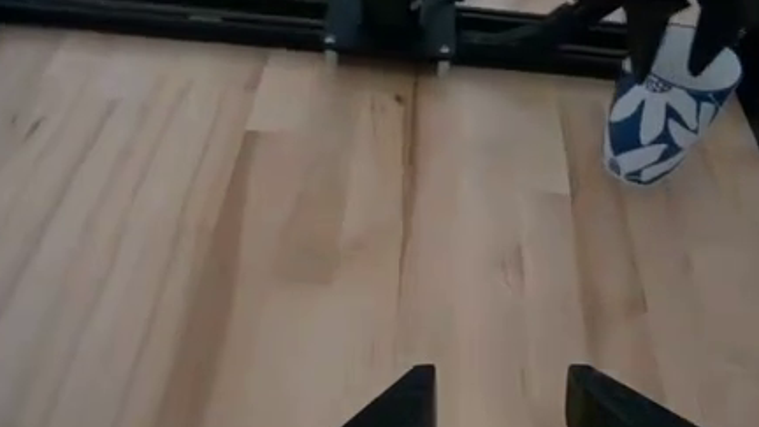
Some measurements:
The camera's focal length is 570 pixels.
Question: Forward gap along the approach axis between gripper tips and the patterned mug?
a: 348 mm
b: 644 mm
c: 1189 mm
Answer: a

Question: If I want the fingers aimed exactly at the patterned mug, how do I shift them without going forward?
a: 144 mm to the left and 46 mm up
b: 144 mm to the right and 46 mm down
c: 144 mm to the left and 46 mm down
d: 144 mm to the right and 46 mm up
Answer: d

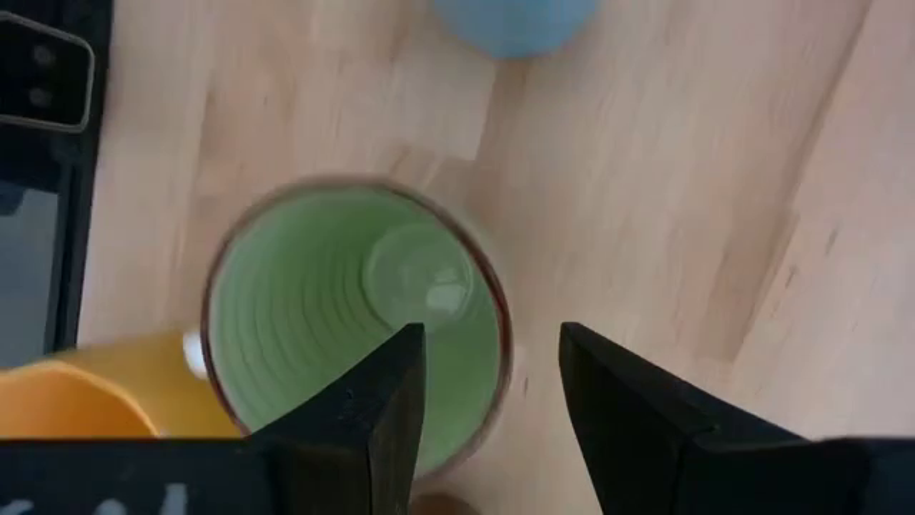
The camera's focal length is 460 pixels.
Question: Forward gap along the approach axis between gripper tips and the blue mug located at (512,27)?
a: 76 mm
b: 44 mm
c: 132 mm
Answer: c

Question: If I want the fingers aimed exactly at the blue mug located at (512,27), how do I shift them without going forward?
a: 15 mm to the right and 80 mm up
b: 15 mm to the right and 80 mm down
Answer: a

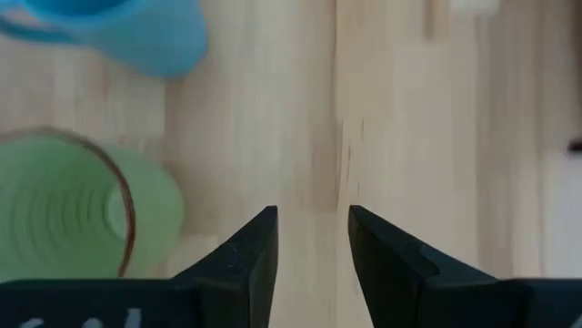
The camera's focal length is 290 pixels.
Question: Forward gap along the approach axis between gripper tips and the blue mug?
a: 87 mm
b: 43 mm
c: 174 mm
d: 348 mm
Answer: a

Question: If I want the fingers aimed exactly at the blue mug, how do I shift them without going forward?
a: 91 mm to the right and 68 mm up
b: 91 mm to the right and 68 mm down
c: 91 mm to the left and 68 mm down
d: 91 mm to the left and 68 mm up
Answer: d

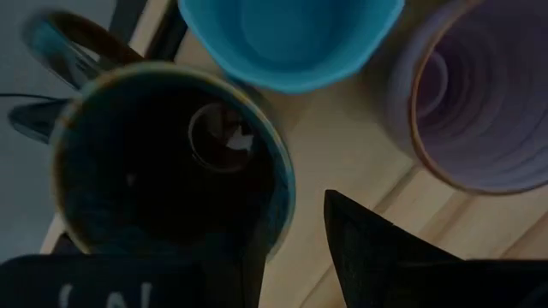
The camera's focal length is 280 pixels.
Question: Forward gap along the approach axis between gripper tips and the teal mug located at (194,136)?
a: 103 mm
b: 49 mm
c: 24 mm
d: 11 mm
Answer: a

Question: If I want the fingers aimed exactly at the lilac ribbed mug located at (467,102), how do I shift them without going forward?
a: 111 mm to the right and 29 mm down
b: 111 mm to the right and 29 mm up
c: 111 mm to the left and 29 mm down
d: 111 mm to the left and 29 mm up
Answer: b

